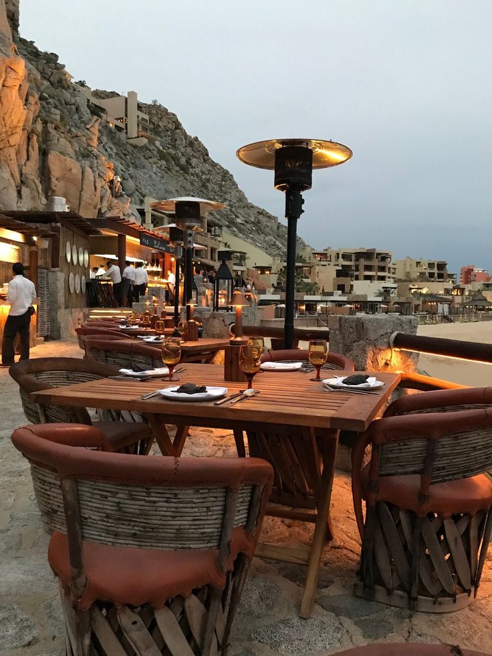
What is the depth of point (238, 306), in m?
2.775
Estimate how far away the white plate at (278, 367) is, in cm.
304.3
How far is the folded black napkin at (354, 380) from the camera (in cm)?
251.2
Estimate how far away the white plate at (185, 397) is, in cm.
216.0
